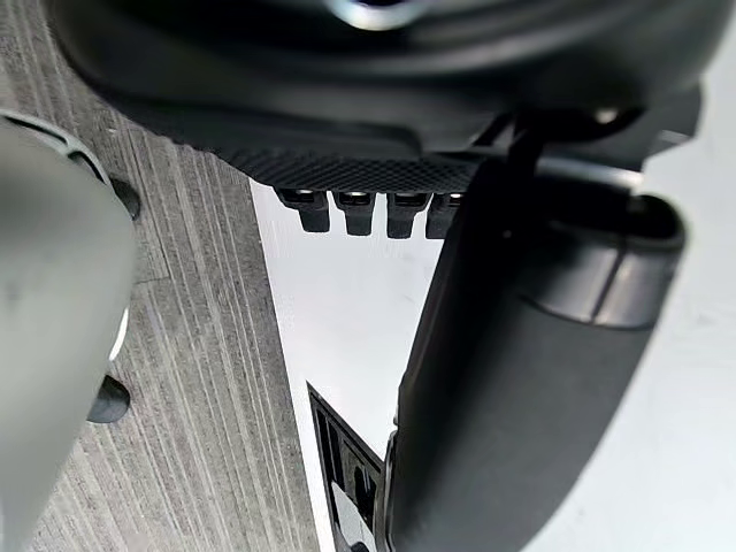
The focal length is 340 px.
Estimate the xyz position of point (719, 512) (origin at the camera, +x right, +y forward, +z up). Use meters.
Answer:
(0.137, 0.138, -0.090)

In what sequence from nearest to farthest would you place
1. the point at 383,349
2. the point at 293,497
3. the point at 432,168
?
the point at 432,168 < the point at 383,349 < the point at 293,497

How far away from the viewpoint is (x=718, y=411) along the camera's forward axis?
0.132 meters

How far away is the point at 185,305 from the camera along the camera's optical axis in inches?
21.68

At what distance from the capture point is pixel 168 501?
60.3 centimetres

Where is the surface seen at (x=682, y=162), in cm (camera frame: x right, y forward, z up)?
(10.5, 12.2, 4.7)

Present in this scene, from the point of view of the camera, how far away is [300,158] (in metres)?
0.070

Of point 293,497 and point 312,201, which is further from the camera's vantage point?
point 293,497

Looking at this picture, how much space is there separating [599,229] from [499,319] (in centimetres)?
1.6

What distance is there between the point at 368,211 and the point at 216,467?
2.264 feet

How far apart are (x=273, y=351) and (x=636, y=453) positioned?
596 millimetres

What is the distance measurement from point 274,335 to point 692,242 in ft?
2.039

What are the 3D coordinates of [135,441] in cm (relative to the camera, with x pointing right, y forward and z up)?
(-41.3, 55.3, -23.9)

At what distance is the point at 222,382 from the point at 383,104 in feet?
2.177

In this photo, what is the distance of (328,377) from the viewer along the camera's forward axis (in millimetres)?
474

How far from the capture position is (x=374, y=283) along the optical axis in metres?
0.297

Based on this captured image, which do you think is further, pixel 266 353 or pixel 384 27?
pixel 266 353

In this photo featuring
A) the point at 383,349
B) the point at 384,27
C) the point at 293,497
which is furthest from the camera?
the point at 293,497

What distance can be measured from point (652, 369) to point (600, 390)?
0.424 feet

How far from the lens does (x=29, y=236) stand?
13.5 centimetres

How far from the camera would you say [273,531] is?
0.737 meters

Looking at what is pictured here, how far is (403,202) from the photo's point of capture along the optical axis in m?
0.124

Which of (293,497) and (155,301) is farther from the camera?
(293,497)
